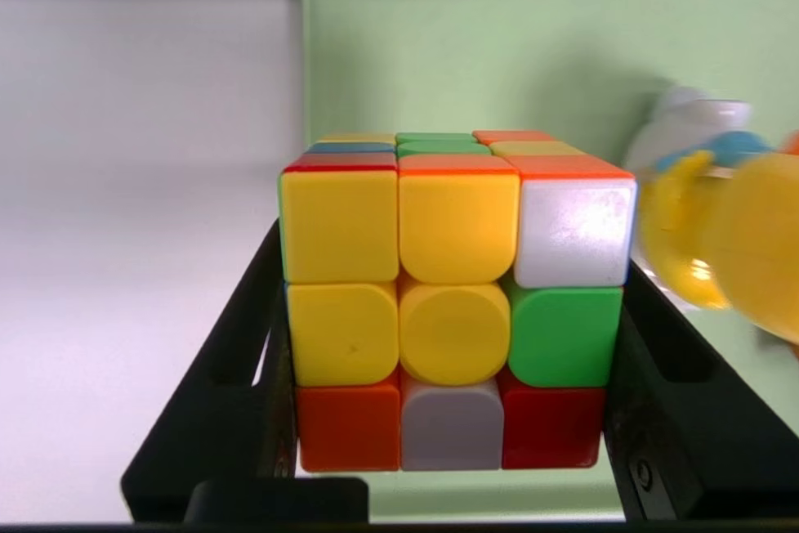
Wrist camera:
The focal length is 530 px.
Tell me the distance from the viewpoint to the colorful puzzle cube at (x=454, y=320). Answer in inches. 3.9in
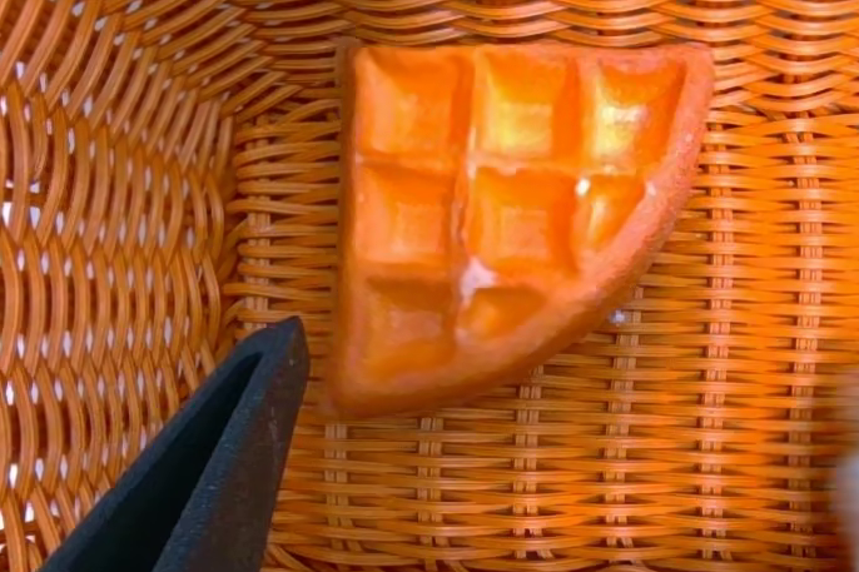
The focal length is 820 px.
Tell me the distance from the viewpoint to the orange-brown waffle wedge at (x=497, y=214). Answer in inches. 6.7in
